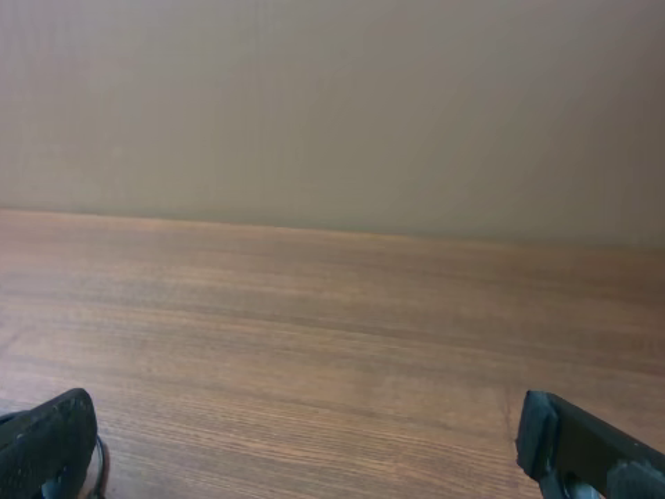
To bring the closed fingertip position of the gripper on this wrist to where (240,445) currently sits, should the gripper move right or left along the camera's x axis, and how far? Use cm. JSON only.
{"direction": "left", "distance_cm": 6.0}

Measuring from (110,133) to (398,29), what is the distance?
16.98 inches

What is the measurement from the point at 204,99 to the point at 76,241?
0.872 feet

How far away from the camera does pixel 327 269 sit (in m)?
0.538

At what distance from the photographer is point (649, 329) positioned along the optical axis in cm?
43.1

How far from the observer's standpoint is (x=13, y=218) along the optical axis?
0.690m

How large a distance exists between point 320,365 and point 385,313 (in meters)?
0.100

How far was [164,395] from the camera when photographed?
349mm

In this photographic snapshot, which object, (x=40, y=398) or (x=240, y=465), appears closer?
(x=240, y=465)

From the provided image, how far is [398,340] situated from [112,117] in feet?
1.694

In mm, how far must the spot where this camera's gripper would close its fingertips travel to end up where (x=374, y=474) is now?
225

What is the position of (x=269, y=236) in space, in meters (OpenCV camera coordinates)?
(-0.088, -0.018, 0.622)

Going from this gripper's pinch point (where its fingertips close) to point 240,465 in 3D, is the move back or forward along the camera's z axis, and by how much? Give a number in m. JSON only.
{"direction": "forward", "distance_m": 0.198}

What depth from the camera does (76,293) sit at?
487 mm

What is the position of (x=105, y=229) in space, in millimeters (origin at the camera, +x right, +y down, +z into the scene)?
(-335, -30, 648)

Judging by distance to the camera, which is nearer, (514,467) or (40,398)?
(514,467)

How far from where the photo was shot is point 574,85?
1.732ft

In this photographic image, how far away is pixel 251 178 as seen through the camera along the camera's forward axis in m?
0.642

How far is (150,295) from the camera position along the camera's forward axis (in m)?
0.481

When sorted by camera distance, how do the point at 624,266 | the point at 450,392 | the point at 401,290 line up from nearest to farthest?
the point at 450,392, the point at 401,290, the point at 624,266

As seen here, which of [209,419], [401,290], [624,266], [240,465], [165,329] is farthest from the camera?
[624,266]

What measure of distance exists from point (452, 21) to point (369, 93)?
0.403 ft

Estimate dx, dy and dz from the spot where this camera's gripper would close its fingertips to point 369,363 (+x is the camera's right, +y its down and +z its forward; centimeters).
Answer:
(3.5, 6.3, 29.0)

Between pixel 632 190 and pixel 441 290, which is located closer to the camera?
pixel 441 290

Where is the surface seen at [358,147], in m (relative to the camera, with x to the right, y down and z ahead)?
(0.034, -0.135, 0.599)

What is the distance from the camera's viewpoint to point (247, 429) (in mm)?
320

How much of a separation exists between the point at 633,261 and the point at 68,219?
79.1 cm
